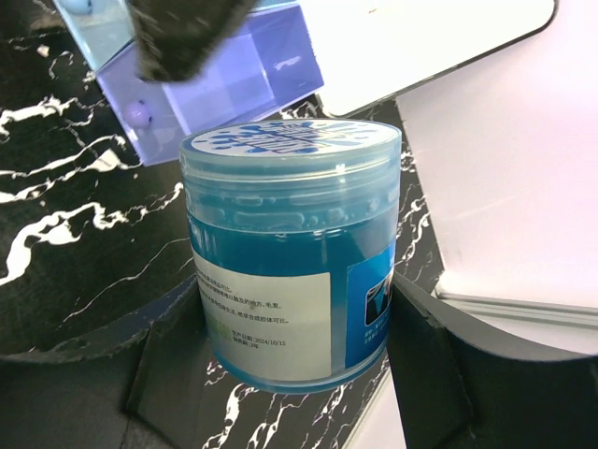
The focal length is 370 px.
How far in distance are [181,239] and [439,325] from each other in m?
0.265

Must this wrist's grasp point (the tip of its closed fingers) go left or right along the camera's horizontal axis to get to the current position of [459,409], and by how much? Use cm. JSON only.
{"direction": "right", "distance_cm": 3.3}

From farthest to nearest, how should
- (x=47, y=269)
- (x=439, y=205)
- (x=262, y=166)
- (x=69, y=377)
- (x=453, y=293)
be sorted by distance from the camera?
(x=453, y=293) > (x=439, y=205) > (x=47, y=269) > (x=262, y=166) > (x=69, y=377)

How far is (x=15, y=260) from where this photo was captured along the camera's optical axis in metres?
0.230

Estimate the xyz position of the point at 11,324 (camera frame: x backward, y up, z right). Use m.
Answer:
(-0.228, -0.060, -0.184)

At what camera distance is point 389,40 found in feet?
1.328

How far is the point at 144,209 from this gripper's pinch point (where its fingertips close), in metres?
0.192

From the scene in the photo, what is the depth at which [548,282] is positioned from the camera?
0.592m

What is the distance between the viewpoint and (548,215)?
53.9 centimetres

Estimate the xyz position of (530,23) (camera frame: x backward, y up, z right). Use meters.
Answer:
(-0.418, 0.236, 0.263)

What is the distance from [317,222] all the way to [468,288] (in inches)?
27.40

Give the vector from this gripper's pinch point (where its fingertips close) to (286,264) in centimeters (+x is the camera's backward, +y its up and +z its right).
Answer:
(6.1, 1.1, -0.2)

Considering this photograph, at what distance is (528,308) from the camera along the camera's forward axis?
62.3cm

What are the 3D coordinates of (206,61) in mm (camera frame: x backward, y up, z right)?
(-94, 43, -25)

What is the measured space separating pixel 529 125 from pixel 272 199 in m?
0.535

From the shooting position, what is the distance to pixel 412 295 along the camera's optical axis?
4.38 inches

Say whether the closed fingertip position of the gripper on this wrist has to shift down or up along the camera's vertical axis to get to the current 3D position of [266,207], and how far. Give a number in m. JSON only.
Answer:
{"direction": "up", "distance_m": 0.024}

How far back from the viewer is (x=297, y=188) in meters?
0.081

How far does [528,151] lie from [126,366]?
0.579m

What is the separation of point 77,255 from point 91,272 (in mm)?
15

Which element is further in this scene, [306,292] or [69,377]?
[306,292]

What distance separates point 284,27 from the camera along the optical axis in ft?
1.099

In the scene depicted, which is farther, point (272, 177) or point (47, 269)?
point (47, 269)

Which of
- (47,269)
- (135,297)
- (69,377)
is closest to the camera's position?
(69,377)

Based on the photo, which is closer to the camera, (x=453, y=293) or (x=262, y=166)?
(x=262, y=166)

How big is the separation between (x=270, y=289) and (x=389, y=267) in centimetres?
3.8

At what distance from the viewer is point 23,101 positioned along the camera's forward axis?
0.235 meters
